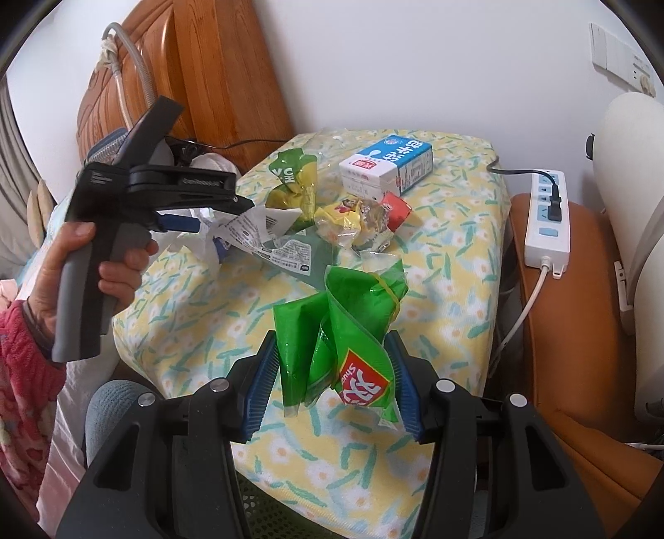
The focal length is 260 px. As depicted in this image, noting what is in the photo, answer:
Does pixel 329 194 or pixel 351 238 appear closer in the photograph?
pixel 351 238

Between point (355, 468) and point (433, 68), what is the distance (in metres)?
0.531

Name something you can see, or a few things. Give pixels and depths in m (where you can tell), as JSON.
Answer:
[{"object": "white power strip", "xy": [548, 216], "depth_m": 0.219}, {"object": "green snack bag", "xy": [345, 332], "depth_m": 0.096}, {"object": "white wrapper", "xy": [253, 226], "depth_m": 0.198}, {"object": "dark mesh bin", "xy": [266, 518]}, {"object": "carton", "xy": [388, 168], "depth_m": 0.243}]

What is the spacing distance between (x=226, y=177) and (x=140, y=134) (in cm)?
8.1

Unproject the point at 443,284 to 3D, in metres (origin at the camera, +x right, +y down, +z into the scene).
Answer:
(0.088, 0.009, 0.190)

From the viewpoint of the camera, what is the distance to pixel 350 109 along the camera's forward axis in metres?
0.441

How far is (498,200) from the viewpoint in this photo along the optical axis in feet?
0.813

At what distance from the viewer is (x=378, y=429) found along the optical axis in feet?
0.437

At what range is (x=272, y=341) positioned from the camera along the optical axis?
0.104 meters

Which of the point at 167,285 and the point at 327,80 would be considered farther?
the point at 327,80

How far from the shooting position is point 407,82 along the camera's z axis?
0.351 m

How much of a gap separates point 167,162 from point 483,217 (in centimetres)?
56.3

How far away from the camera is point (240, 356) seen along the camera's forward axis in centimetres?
18.6

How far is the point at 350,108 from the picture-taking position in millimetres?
438

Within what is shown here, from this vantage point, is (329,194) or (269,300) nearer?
(269,300)

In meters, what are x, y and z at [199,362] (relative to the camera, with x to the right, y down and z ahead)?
(-0.113, 0.076, 0.189)

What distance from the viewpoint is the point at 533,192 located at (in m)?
0.255

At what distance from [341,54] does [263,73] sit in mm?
163
